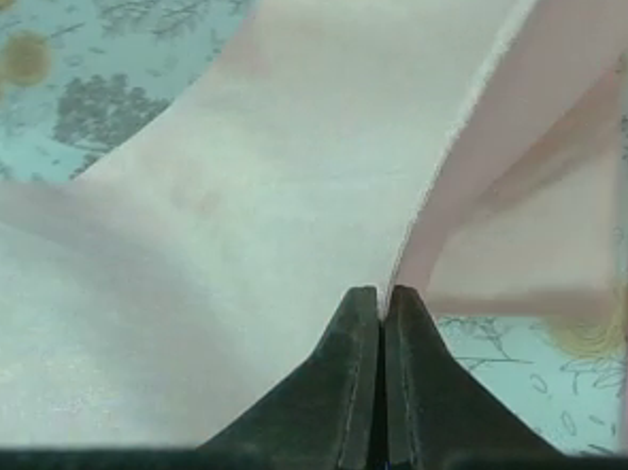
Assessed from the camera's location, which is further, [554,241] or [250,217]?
[250,217]

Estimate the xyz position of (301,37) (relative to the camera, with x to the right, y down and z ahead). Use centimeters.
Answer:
(-0.6, -9.6, 40.4)

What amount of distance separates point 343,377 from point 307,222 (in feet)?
1.02

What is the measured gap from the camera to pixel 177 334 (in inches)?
17.30

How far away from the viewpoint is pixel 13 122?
0.49 meters

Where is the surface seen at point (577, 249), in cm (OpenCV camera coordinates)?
(12.1, 0.7, 37.4)

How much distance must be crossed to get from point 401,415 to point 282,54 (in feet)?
1.11

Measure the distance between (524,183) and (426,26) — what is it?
8.4 centimetres

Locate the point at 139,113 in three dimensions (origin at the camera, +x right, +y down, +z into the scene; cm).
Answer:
(-9.3, -6.6, 45.9)

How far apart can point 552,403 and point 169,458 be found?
1.311ft

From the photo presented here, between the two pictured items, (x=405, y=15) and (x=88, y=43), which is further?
(x=88, y=43)

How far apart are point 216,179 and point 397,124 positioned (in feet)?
0.35

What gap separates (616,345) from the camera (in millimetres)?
390

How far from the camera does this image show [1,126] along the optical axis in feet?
1.62

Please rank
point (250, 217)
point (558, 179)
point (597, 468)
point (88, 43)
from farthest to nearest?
point (88, 43) > point (250, 217) > point (558, 179) > point (597, 468)

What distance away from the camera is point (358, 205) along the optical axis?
39.4cm

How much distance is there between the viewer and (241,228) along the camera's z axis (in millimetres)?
434

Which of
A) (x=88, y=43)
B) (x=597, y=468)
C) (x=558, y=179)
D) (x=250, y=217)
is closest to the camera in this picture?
(x=597, y=468)

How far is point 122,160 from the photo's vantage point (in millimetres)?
466

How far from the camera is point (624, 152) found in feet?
1.19

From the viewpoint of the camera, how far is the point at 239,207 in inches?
17.13

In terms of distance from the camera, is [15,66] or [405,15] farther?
[15,66]

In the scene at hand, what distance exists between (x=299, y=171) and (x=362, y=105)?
0.05 m
